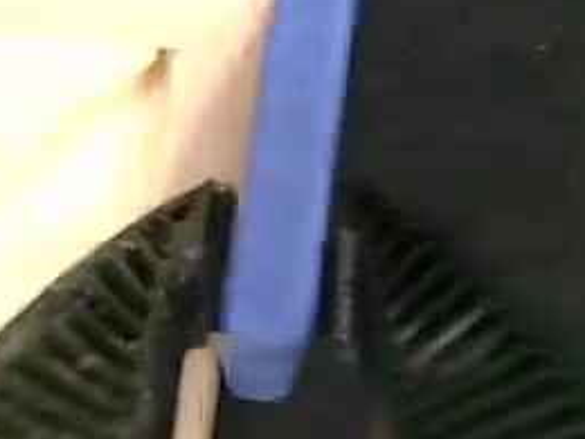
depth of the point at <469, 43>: 5.3 in
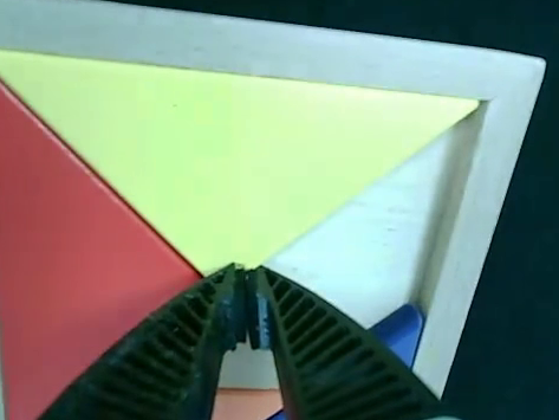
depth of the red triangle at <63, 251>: 5.8 in
